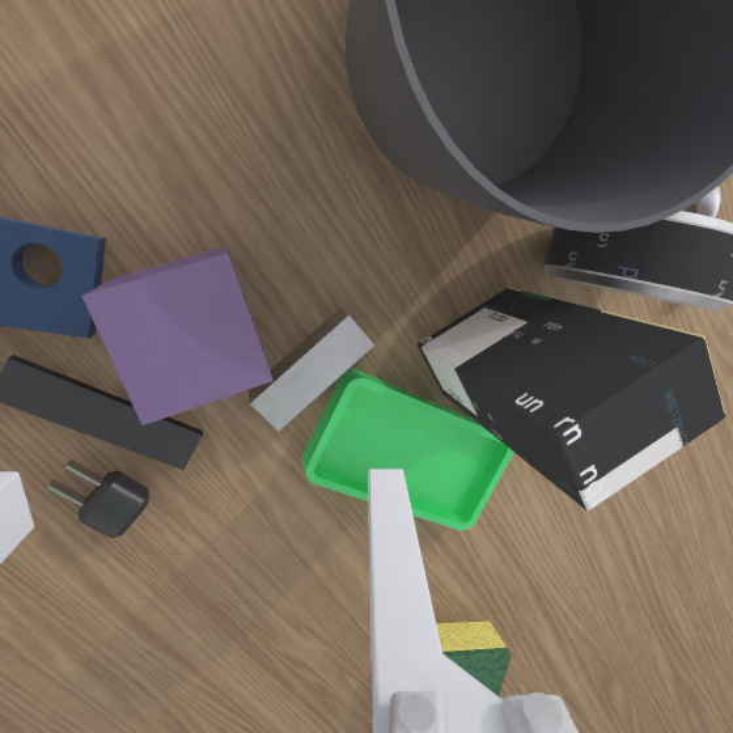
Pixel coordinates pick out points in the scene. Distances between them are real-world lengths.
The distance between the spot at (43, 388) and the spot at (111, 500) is 5.9 cm.
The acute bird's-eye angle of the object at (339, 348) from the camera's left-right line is 39 degrees.
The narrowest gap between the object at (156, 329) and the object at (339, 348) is 1.0 cm.
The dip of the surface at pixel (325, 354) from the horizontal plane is 0 degrees.
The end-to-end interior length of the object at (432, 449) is 10.2 cm.
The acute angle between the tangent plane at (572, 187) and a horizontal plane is 81 degrees.
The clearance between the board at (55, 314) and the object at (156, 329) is 0.4 cm.
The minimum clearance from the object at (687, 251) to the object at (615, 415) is 1.0 cm.
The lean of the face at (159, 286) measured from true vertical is 90 degrees.
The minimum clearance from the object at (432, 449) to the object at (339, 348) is 0.8 cm.
